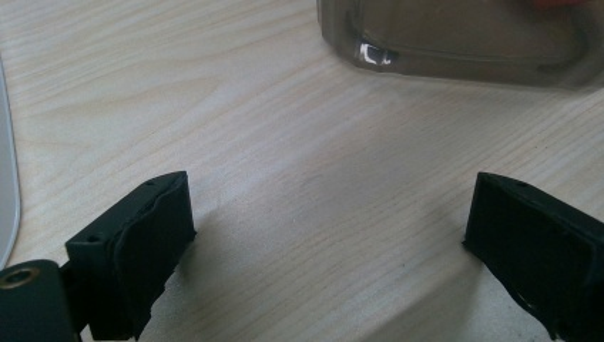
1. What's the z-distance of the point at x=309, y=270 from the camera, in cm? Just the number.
9.9
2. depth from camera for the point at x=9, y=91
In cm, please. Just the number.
13.0
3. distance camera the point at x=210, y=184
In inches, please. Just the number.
4.4
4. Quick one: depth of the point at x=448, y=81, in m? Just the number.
0.131
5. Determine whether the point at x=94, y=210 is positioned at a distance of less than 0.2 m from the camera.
yes
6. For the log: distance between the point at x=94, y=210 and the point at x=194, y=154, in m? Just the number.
0.039
